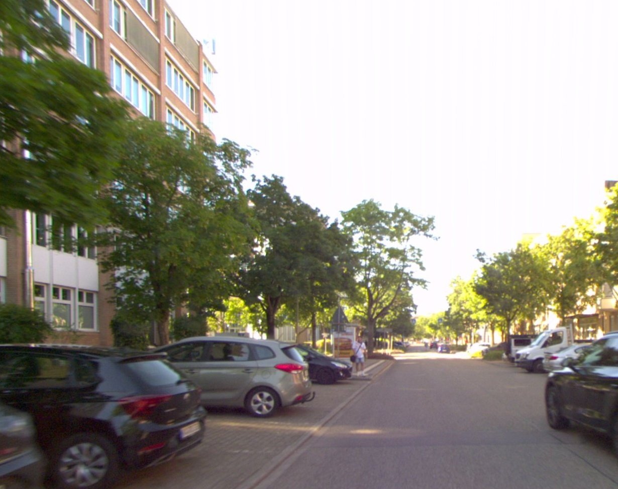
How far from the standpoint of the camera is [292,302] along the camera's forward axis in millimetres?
36611

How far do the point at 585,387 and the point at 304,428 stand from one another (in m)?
5.19

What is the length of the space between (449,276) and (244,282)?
52387mm

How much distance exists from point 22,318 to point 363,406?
416 inches

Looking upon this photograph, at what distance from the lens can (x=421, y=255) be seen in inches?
1703

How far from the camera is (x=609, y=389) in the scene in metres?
4.85

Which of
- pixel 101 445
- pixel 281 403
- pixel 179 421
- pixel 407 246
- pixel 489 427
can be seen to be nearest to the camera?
pixel 101 445

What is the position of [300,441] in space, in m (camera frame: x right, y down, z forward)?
(-0.14, 3.29, 7.49)

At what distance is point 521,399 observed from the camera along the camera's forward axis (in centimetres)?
1074

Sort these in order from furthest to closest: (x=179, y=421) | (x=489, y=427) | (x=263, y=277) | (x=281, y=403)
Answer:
(x=263, y=277) → (x=281, y=403) → (x=489, y=427) → (x=179, y=421)

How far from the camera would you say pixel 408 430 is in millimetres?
7669

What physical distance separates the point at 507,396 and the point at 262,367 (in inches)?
274

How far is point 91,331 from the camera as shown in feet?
89.0

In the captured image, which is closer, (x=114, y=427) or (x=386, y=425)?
(x=114, y=427)

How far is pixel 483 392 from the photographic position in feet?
41.0

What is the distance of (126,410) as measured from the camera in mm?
4643

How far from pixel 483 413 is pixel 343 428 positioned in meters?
3.12

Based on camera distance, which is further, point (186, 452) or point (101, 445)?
point (186, 452)

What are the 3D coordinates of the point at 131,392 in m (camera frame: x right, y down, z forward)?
(-1.76, 1.53, 5.01)

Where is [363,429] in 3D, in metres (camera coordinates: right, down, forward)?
(1.04, 3.48, 8.28)

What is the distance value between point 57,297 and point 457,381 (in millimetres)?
22262

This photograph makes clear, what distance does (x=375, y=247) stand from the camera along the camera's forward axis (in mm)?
37147

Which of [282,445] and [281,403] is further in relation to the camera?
[281,403]
